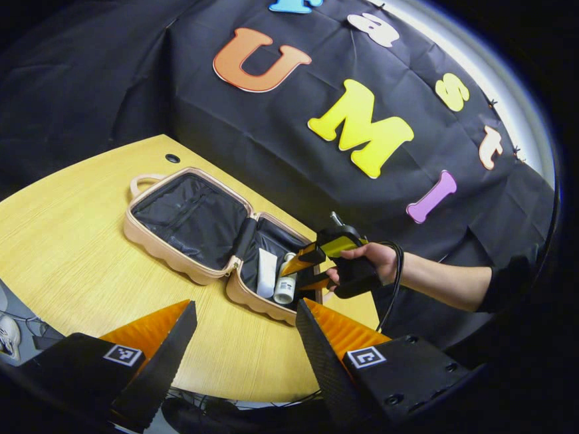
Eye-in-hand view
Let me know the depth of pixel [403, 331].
Around 33.8 inches

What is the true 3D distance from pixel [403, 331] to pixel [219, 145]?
Around 52.7 inches

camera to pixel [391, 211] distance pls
Around 32.0 inches

